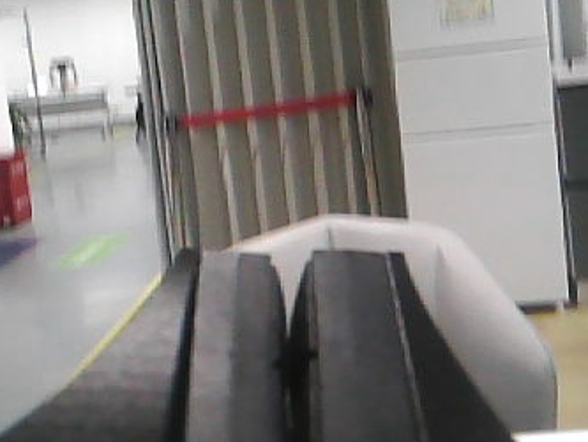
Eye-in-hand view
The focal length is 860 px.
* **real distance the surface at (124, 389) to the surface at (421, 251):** 113.6 cm.
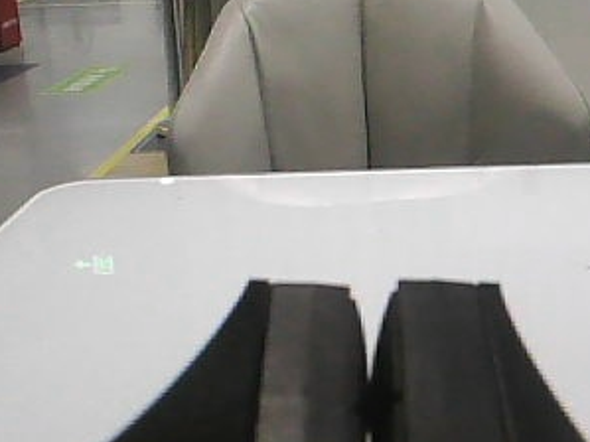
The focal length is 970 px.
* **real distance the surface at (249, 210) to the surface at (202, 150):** 23.3 cm.
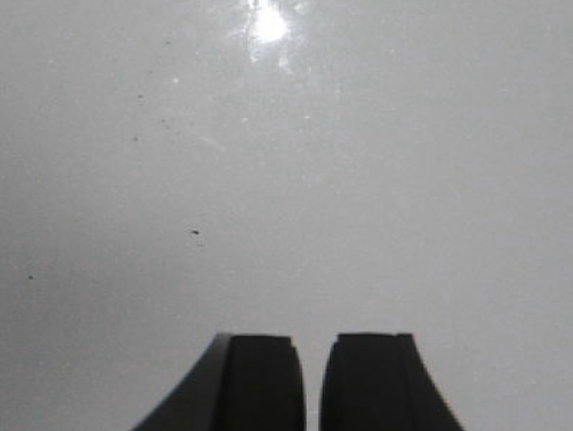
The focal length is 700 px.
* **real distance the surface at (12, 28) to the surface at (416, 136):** 19.9 cm.
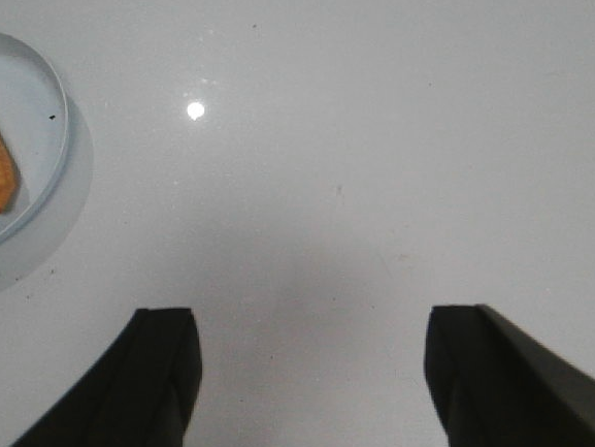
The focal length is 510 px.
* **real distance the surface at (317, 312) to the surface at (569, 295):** 15.9 cm.
